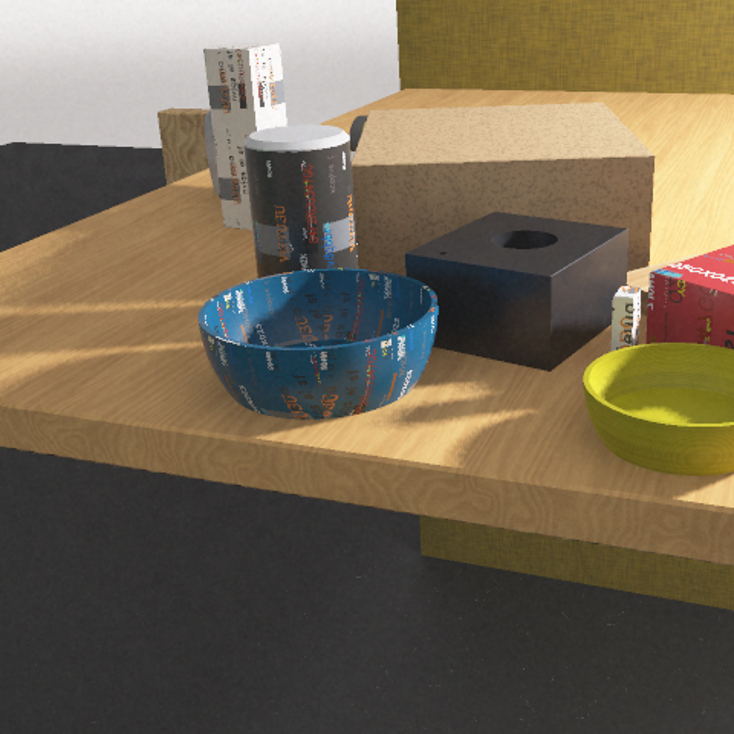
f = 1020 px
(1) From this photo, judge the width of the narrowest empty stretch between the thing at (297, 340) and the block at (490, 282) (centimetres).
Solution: 0.4 cm
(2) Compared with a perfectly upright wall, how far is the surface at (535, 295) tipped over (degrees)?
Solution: 0°
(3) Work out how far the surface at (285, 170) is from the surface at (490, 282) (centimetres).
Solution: 14.2 cm
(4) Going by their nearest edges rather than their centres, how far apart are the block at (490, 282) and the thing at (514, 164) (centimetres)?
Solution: 0.5 cm
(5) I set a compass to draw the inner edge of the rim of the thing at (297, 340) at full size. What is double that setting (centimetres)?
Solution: 12.7 cm
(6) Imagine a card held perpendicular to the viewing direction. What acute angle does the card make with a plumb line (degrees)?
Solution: 23°
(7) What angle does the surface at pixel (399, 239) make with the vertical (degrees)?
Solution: 0°
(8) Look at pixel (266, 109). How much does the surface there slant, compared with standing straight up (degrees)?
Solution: 0°
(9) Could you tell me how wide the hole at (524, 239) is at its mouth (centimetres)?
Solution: 4.1 cm
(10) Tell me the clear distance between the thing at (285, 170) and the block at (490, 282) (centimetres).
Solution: 5.1 cm
